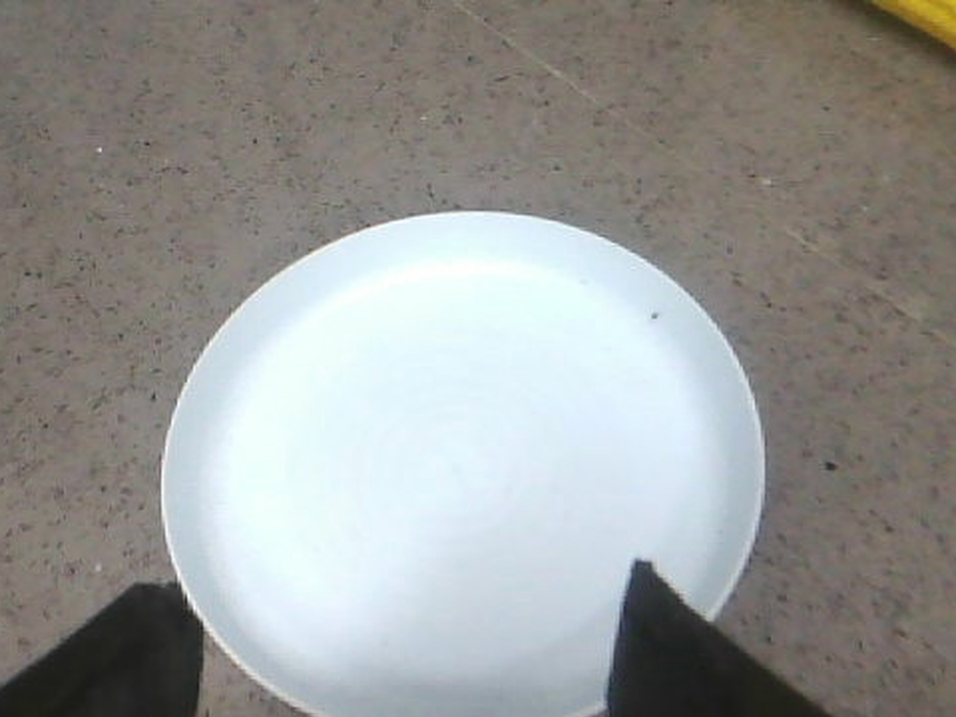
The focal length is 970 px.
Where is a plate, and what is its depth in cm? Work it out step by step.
Pixel: (433, 439)
Edge pixels: (235, 663), (680, 288)
Apparent size = sqrt((680 - 235)**2 + (663 - 288)**2) = 582 px
True size ~ 18.3 cm
Distance from the camera = focal length * true size / apparent size = 970 * 18.3 / 582 = 30.5 cm
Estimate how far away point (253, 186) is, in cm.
39.2
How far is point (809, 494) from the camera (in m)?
0.302
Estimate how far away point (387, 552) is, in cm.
30.5
